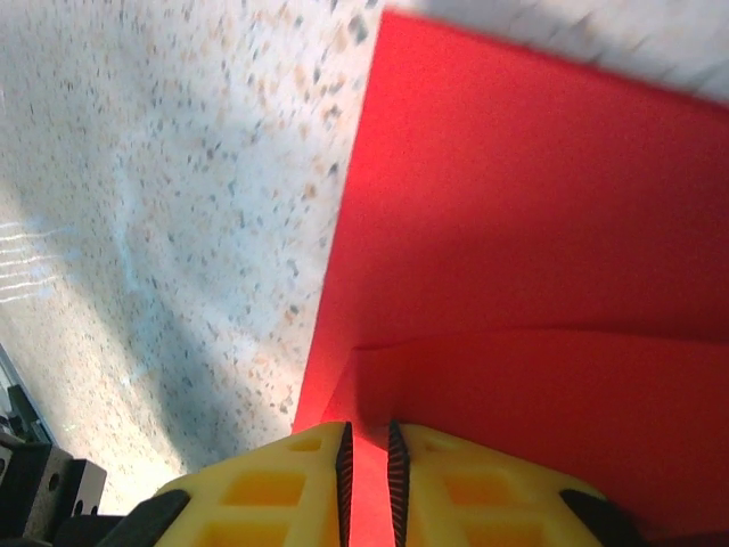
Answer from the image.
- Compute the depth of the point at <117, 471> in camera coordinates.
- around 270 mm
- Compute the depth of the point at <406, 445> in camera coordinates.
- around 78 mm
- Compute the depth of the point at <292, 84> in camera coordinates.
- around 92 mm
